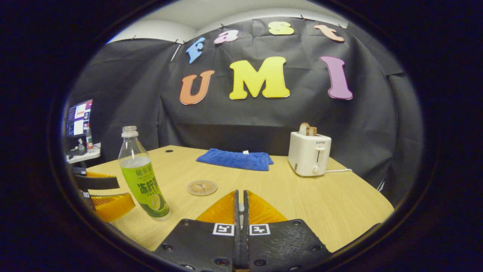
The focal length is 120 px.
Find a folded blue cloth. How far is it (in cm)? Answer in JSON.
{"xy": [234, 158], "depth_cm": 54.6}
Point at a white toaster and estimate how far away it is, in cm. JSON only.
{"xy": [309, 153], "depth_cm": 35.3}
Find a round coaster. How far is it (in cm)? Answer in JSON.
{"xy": [202, 187], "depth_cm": 30.3}
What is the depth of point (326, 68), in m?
0.41
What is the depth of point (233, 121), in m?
0.68
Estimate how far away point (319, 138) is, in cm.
33.7
